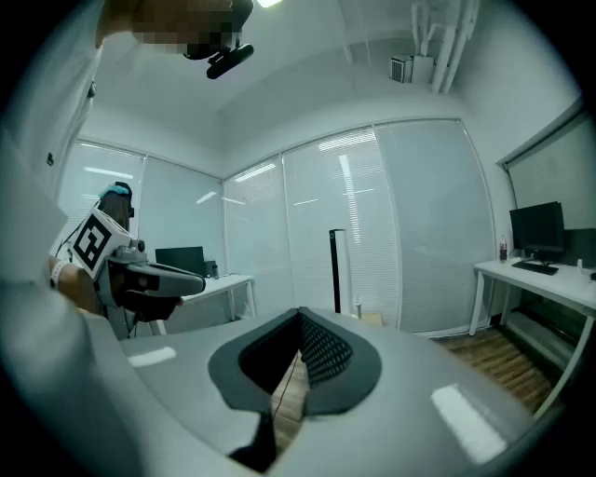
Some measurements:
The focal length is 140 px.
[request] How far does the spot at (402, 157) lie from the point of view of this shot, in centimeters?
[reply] 112.1 centimeters.
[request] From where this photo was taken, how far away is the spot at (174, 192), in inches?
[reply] 55.4 inches.
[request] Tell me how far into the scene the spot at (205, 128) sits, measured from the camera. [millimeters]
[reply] 1807 millimeters.
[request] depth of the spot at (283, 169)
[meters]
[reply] 1.691 meters.
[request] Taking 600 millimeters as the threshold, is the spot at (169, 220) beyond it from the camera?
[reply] Yes.
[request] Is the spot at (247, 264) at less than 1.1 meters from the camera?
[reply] No.
